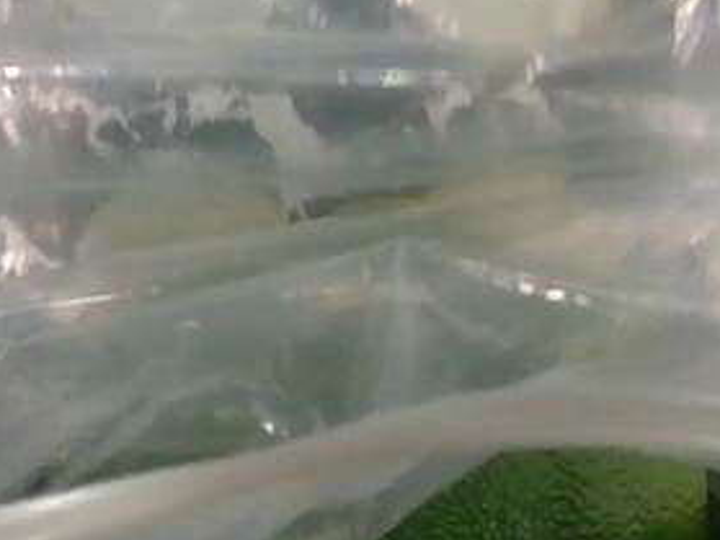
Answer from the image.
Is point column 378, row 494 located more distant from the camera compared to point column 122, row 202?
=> no
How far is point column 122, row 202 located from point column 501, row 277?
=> 51 mm
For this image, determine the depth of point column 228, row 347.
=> 151 mm
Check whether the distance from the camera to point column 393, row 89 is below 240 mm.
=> yes
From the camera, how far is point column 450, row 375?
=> 152 mm
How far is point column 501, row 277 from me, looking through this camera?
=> 149 mm
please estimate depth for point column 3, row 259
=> 148 mm
